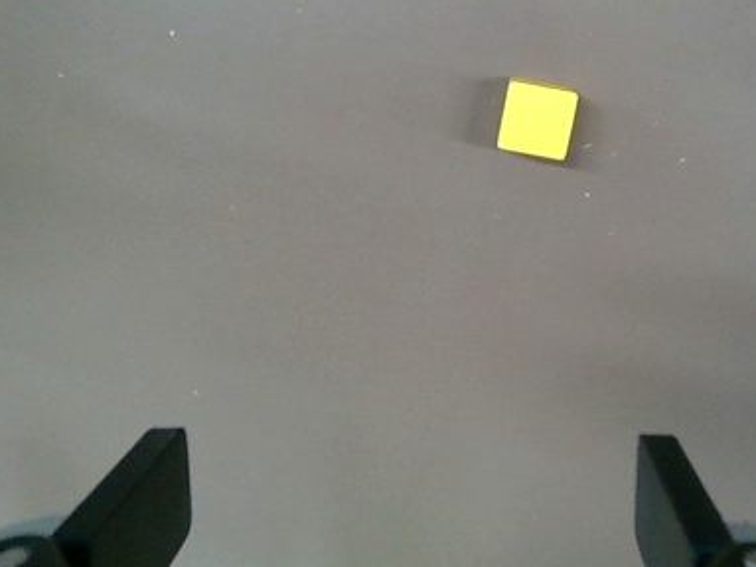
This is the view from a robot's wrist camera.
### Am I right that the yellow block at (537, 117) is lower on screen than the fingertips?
no

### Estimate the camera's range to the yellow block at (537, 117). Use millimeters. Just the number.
568

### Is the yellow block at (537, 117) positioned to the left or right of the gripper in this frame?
right

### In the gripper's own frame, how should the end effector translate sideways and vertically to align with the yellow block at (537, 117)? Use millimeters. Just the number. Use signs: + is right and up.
(64, 55)

